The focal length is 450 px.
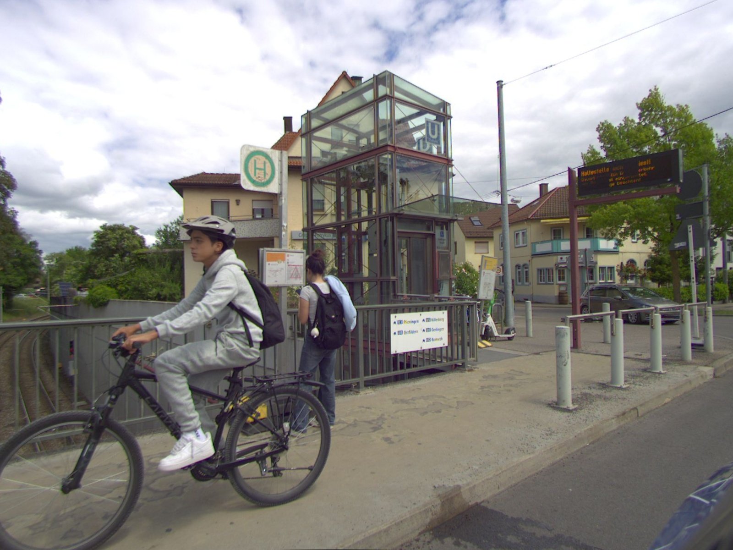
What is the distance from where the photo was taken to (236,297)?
2.40 m

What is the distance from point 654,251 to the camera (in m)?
40.2

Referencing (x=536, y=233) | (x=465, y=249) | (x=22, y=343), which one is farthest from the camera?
(x=465, y=249)

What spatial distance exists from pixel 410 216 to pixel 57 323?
256 inches

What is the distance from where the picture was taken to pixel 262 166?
13.7 ft

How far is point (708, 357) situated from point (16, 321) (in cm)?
978

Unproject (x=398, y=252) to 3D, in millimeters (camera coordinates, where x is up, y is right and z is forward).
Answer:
(497, 716, 10414)

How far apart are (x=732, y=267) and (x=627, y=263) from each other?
11.9 meters

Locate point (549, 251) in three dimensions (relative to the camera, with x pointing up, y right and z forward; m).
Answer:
(1.82, 14.75, 37.78)

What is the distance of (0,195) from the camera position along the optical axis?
25.3 m

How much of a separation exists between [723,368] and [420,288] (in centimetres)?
518

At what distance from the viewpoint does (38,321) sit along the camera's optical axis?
328cm

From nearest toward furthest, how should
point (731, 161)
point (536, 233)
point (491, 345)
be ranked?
point (491, 345), point (731, 161), point (536, 233)

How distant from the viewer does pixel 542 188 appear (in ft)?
146

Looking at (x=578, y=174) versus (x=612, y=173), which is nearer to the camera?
(x=612, y=173)

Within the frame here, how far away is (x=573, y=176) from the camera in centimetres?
934

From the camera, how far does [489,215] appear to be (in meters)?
56.0

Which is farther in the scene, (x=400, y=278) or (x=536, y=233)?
(x=536, y=233)

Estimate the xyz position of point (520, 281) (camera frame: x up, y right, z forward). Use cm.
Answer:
(-52, 1424, 4315)

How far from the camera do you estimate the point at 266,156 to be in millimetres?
4225

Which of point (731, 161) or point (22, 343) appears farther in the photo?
point (731, 161)

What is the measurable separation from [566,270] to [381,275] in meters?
32.2

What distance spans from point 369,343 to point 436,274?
6.30ft
